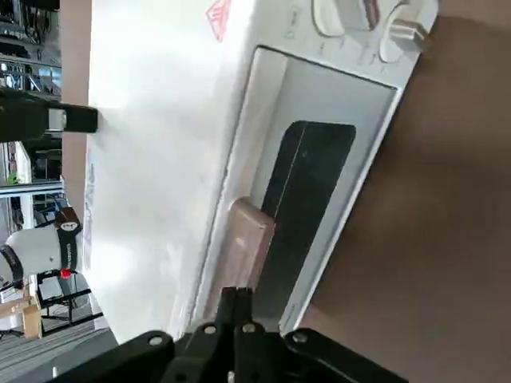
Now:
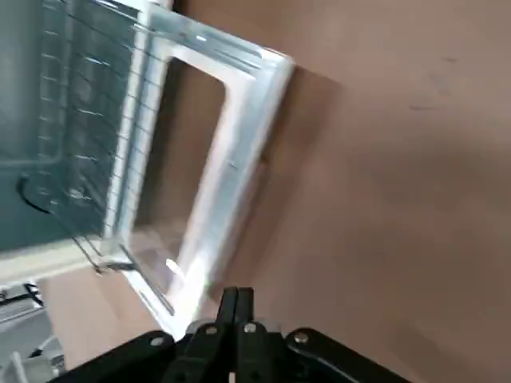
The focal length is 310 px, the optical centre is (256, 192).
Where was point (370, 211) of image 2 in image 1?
out of view
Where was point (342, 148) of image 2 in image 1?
out of view
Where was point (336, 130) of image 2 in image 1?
out of view
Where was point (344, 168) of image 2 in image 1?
out of view
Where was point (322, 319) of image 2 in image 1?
out of view
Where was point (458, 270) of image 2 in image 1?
out of view
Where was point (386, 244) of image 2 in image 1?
out of view
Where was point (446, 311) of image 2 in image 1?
out of view
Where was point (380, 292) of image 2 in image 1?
out of view
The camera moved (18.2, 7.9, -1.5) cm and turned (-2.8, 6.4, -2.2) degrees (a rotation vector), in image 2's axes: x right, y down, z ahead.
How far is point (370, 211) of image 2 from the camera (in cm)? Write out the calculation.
In image 1: out of view, so can't triangulate
Depth ≈ 19.4 cm
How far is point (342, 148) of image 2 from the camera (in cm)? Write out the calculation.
In image 1: out of view, so can't triangulate
Depth ≈ 20.2 cm
